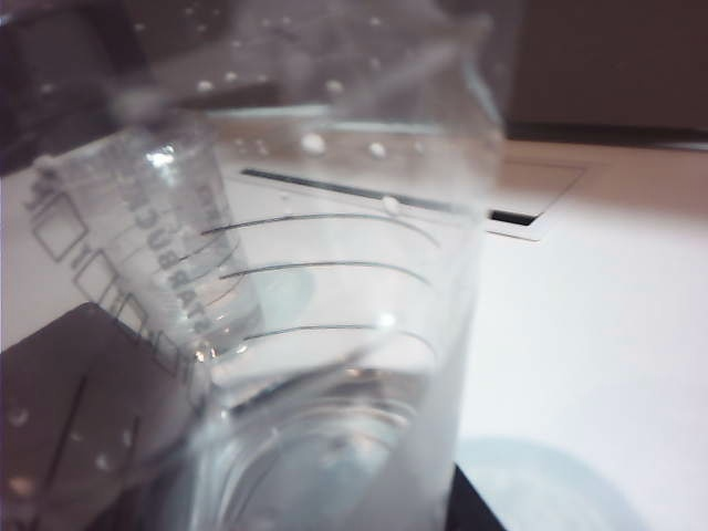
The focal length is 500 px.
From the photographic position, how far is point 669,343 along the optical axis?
232 millimetres

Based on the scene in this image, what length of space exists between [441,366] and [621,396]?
8.3cm

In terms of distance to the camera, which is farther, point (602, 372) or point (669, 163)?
point (669, 163)

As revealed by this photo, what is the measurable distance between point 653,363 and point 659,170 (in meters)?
0.201

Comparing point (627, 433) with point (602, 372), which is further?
point (602, 372)

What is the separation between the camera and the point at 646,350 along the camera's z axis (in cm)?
23.2

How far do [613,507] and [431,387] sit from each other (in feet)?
0.306

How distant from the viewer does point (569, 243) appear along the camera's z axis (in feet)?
1.040

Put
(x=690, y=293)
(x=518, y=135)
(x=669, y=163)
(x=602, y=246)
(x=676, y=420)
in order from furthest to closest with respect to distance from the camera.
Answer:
(x=518, y=135) > (x=669, y=163) > (x=602, y=246) > (x=690, y=293) > (x=676, y=420)

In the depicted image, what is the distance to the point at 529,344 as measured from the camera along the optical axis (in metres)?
0.253

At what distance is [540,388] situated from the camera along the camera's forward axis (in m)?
0.228

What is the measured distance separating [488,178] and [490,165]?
2.2 centimetres

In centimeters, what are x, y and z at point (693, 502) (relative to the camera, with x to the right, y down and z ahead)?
(11.4, 8.2, 17.1)

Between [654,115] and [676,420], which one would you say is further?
[654,115]

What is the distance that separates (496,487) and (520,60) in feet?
1.141

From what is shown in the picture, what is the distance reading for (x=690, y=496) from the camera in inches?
6.84

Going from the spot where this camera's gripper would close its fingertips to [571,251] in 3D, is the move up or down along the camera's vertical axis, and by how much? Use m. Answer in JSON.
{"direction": "up", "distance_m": 0.045}

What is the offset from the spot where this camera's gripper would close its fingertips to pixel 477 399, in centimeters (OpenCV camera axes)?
(6.3, 2.5, 13.5)

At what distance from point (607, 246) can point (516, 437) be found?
0.152 metres

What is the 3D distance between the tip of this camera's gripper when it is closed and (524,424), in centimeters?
14.6

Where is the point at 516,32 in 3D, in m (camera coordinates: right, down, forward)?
(0.126, -0.187, 0.408)

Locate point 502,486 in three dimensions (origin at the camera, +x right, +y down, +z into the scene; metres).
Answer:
(0.055, 0.085, 0.194)

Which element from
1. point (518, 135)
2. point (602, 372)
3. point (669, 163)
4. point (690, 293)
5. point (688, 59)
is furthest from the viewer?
point (518, 135)

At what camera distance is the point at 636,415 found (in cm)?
20.5

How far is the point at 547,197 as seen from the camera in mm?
374

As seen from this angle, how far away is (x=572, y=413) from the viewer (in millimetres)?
214
